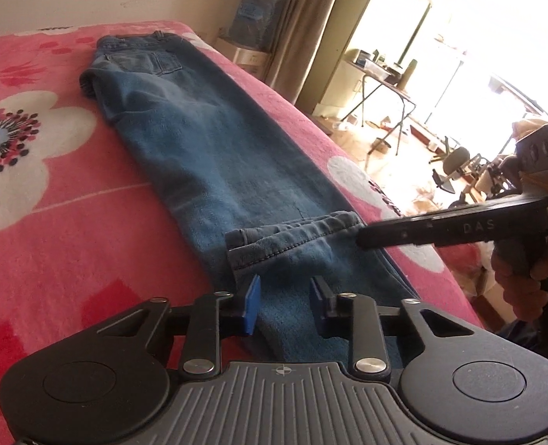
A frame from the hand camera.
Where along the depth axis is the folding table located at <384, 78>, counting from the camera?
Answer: ~1431 millimetres
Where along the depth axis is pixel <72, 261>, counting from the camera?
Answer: ~157 millimetres
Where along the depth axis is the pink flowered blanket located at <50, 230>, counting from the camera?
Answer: ~164 millimetres
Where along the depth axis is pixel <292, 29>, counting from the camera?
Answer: ~1261 millimetres
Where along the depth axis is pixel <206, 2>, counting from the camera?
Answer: ~1216 millimetres
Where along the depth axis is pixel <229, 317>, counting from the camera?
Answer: ~94 millimetres
